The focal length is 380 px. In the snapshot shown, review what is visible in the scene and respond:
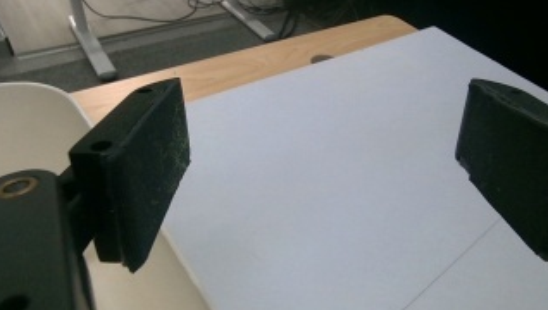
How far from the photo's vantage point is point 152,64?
5.560ft

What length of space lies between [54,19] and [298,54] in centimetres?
178.9

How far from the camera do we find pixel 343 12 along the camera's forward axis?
1.703 meters

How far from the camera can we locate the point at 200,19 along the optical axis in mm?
2054

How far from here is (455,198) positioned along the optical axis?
0.370m

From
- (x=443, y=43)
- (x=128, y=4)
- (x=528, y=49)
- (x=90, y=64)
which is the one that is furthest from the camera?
(x=128, y=4)

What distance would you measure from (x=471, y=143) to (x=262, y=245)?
0.235m

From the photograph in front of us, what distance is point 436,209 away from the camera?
14.10 inches

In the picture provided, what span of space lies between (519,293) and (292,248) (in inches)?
7.64

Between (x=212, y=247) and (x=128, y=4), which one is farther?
(x=128, y=4)

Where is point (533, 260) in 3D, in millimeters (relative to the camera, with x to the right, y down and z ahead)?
(235, 96, 327)

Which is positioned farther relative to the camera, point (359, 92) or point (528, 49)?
point (528, 49)

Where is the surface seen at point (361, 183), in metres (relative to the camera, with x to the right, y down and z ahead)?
(0.088, 0.028, 0.372)

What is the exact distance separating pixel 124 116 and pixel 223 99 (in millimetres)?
367

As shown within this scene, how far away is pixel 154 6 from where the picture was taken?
6.898ft

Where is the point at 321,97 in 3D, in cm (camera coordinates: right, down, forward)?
(6.1, -7.4, 47.0)

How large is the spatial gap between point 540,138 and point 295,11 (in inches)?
90.38

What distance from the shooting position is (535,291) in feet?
1.003

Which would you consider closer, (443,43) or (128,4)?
(443,43)

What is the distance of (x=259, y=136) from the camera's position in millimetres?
406

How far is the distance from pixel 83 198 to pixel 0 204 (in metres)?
0.013

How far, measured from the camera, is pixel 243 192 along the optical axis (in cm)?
35.1

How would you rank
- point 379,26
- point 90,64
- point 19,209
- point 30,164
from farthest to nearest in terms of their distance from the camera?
point 90,64
point 379,26
point 30,164
point 19,209
